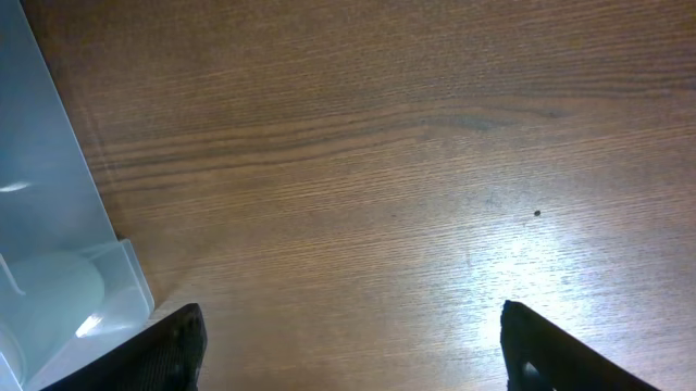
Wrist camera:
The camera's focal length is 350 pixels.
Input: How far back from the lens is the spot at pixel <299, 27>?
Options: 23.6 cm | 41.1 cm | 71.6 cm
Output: 23.6 cm
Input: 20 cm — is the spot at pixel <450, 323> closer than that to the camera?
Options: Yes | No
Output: No
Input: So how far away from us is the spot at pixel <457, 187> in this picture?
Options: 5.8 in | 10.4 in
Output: 10.4 in
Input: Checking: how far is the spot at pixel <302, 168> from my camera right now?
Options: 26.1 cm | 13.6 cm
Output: 26.1 cm
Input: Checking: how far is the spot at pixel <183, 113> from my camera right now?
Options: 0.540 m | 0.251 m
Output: 0.251 m
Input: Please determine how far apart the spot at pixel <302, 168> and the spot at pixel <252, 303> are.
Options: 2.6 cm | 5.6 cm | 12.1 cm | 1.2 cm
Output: 12.1 cm
